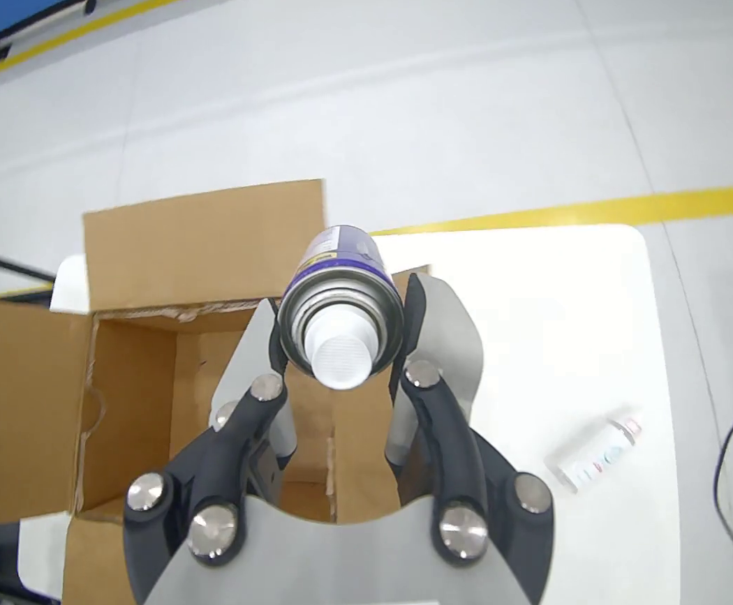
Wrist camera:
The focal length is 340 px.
Q: In this picture, how far from the camera is the spot at (606, 282)?
A: 46.0 centimeters.
Q: In this picture, how far from the camera is the small white bottle at (595, 456)?
A: 39.2 centimeters.
Q: In this picture, how far from the camera is the purple-and-white spray can at (345, 300)?
A: 10.1 centimeters.
Q: In this picture, how far from the camera is the spot at (372, 162)?
A: 121.8 centimeters.
Q: In this picture, how far from the camera is the spot at (490, 66)?
A: 123.3 centimeters.
Q: In this picture, how far from the camera is the spot at (123, 199)?
A: 132.5 centimeters.
Q: The spot at (369, 88) or the spot at (265, 420): which one is nearer the camera?
A: The spot at (265, 420).
Q: Tell me the distance from the camera to the spot at (280, 289).
A: 35.0 centimeters.
